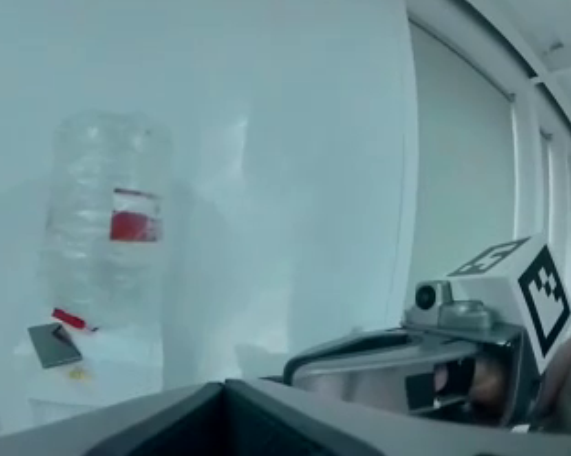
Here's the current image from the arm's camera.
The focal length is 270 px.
Measured from the camera, point (352, 145) is 1039 mm away.
The z-distance from the camera to point (279, 231) is 902 mm.
The depth gap between point (90, 290) and the farther point (346, 270) is 587 mm.
Between point (410, 178) and point (279, 231), the distance is 657 mm.
The estimated depth of point (333, 33) from the camera is 1036 mm.
Between point (438, 37) and point (410, 178), the one that comes first in depth is point (410, 178).
The distance of point (352, 145) from point (438, 37) is about 1392 mm.
The distance separating point (333, 33) and point (90, 290) is roughly 1245 mm.
